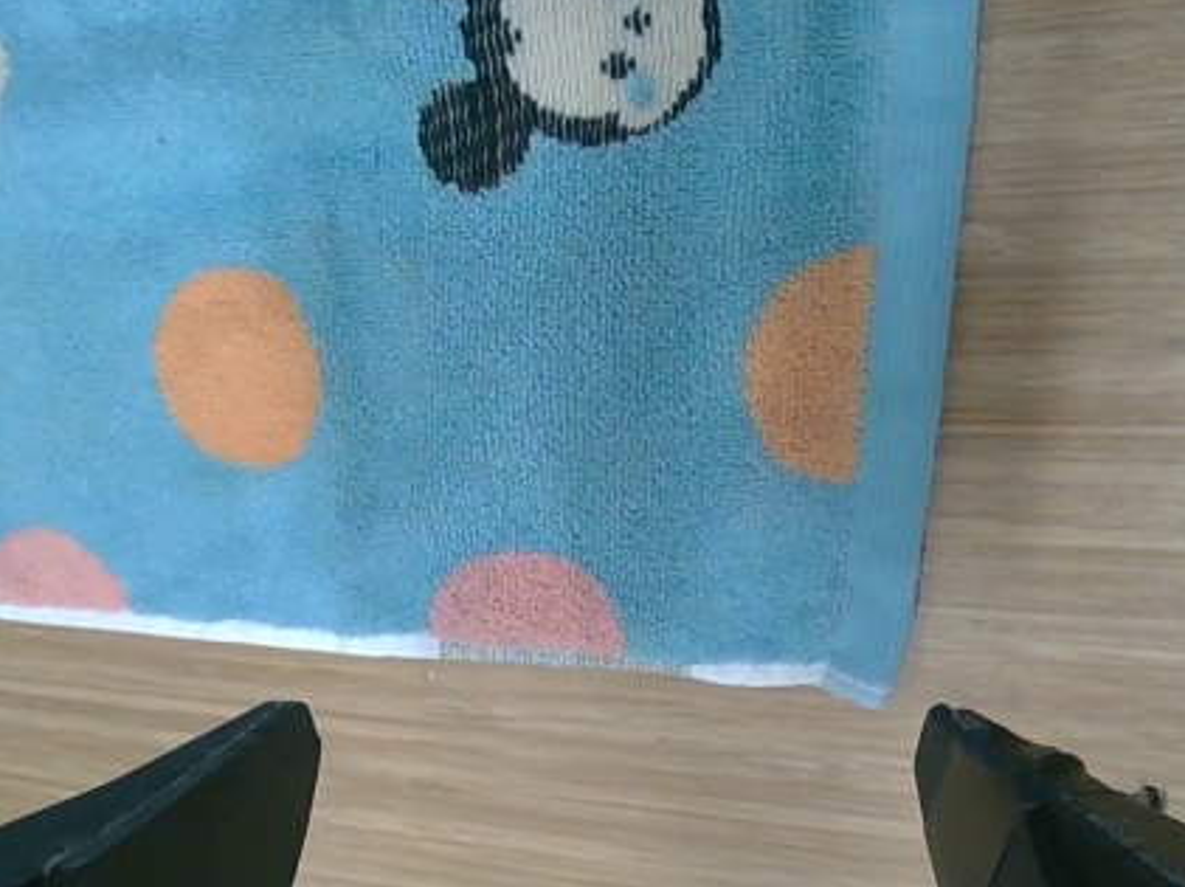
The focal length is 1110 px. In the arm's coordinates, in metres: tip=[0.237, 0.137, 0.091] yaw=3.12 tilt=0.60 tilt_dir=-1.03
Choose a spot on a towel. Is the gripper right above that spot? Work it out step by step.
Towel: at (432, 344)
Spot straight below the gripper: (752, 550)
Offset right in the picture ≈ -0.070 m
Offset up in the picture ≈ 0.036 m
Picture right, in the arm's axes = (cos(yaw), sin(yaw)) = (cos(3.12), sin(3.12)) = (-1.000, 0.022)
Picture up, in the arm's axes = (-sin(yaw), cos(yaw)) = (-0.022, -1.000)
Move = offset right × picture right + offset up × picture up = -0.070 × (-1.000, 0.022) + 0.036 × (-0.022, -1.000) = (0.069, -0.038) m
New position = tip + move = (0.237, 0.137) + (0.069, -0.038) = (0.306, 0.099) m
Length of the move = √(0.069² + (-0.038)²) = 0.079 m
Lined up (within 0.02 m)? 0.079 ≥ 0.02, so no
